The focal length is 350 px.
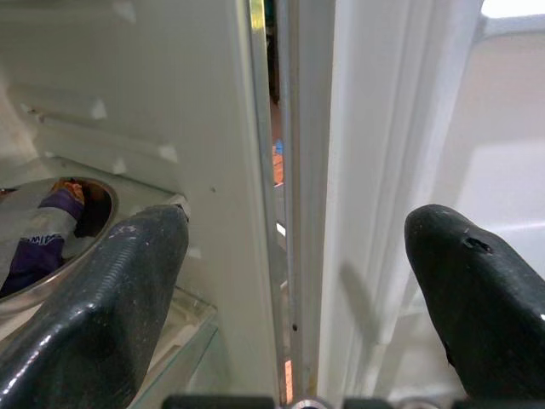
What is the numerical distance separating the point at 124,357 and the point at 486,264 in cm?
7.2

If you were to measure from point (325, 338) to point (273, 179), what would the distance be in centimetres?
19.0

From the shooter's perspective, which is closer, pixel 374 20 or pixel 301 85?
pixel 374 20

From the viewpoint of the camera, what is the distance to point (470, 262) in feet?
0.232

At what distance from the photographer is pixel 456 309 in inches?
3.03

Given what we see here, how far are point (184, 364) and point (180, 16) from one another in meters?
0.365

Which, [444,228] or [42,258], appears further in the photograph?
[42,258]

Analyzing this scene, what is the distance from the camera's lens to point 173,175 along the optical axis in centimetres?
34.2

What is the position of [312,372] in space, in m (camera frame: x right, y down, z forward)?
(0.048, 0.214, 0.433)

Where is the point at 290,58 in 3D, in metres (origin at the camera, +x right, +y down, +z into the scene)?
(0.010, -0.089, 0.213)

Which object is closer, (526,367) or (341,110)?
(526,367)

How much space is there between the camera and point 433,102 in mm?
151

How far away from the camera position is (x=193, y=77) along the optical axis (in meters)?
0.261

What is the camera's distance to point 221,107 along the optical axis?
0.266 meters

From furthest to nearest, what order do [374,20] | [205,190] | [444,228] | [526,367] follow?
[205,190] > [374,20] > [444,228] > [526,367]

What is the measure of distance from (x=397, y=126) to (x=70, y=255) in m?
0.240

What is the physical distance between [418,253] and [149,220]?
0.071 meters

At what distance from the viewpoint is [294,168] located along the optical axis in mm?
260

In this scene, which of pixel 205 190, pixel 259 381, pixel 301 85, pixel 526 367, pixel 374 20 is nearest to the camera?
pixel 526 367

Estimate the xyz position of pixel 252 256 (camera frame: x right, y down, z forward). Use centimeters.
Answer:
(-2.2, 5.5, 35.6)

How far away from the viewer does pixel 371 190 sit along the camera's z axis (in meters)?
0.213

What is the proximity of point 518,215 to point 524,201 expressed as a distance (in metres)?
0.013

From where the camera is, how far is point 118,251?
0.067 metres
